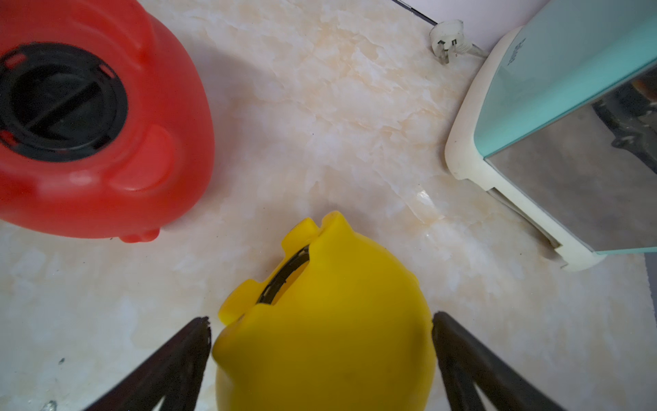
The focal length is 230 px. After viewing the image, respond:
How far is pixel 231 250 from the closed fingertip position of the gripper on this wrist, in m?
0.11

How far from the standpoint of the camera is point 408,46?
296mm

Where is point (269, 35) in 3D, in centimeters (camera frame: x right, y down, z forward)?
(-5.3, -16.0, 24.4)

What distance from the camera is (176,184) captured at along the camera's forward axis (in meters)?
0.11

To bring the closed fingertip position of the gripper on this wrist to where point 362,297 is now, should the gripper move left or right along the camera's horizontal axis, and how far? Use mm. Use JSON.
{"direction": "right", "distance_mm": 17}

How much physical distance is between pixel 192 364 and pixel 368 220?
0.16 meters

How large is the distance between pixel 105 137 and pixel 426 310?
0.510ft

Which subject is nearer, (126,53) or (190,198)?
(126,53)

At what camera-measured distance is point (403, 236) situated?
0.22 metres

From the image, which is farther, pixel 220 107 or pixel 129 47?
pixel 220 107

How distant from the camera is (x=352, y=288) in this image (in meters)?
0.10

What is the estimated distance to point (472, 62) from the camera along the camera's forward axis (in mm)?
322

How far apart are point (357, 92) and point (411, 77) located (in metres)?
0.08

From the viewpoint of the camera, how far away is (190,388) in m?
0.08

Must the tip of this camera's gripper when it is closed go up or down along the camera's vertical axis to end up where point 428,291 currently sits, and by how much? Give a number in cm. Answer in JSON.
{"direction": "down", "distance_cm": 2.9}

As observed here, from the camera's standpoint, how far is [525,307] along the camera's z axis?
0.23m

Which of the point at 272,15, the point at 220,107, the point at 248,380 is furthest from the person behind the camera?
the point at 272,15

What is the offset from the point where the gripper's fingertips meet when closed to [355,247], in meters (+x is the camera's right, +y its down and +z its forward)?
(0.015, -0.029, 0.011)

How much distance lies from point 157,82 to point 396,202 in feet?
0.65

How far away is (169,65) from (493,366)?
16.4 cm

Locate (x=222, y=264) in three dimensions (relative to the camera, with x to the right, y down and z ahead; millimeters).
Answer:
(-73, 47, 172)

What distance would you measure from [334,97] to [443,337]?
21.5cm

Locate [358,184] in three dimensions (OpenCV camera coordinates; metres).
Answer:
(0.037, -0.012, 0.221)

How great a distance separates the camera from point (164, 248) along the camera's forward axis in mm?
165

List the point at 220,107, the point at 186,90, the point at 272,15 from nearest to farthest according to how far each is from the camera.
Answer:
the point at 186,90
the point at 220,107
the point at 272,15

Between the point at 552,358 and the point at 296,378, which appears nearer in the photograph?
the point at 296,378

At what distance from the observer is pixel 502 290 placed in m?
0.23
